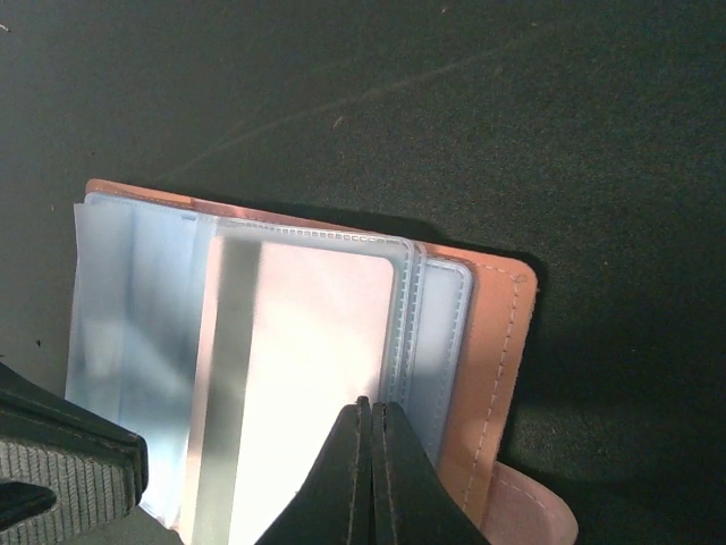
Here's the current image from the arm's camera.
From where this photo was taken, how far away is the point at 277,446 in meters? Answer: 0.109 m
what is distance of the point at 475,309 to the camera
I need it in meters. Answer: 0.089 m
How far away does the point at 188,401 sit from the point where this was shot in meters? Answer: 0.126 m
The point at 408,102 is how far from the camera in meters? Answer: 0.104 m
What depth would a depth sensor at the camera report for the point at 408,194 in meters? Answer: 0.104 m
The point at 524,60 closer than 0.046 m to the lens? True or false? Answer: False
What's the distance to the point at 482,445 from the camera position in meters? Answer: 0.089 m
